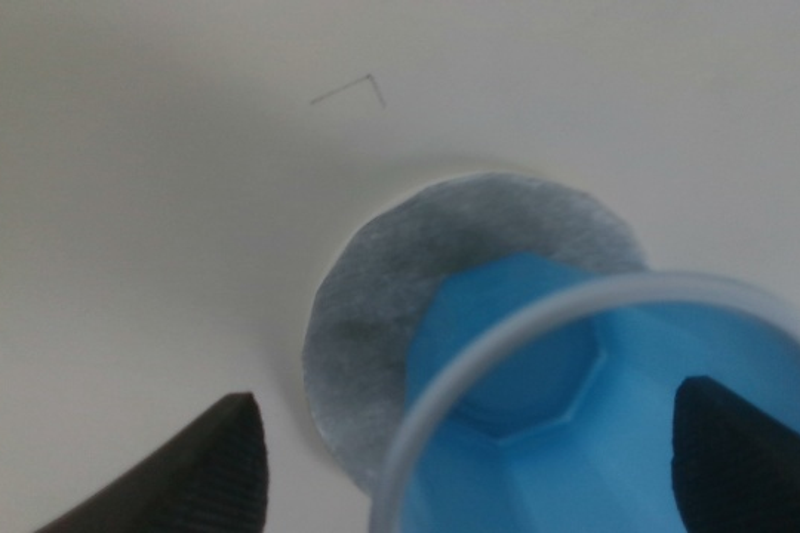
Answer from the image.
- If the hand keeps moving straight where it points, how far until the fingertips are level with the cup at (571, 372)?
- 63 mm.
- Estimate the left/right move needed to align the gripper with the cup at (571, 372).
- Right 29 mm.
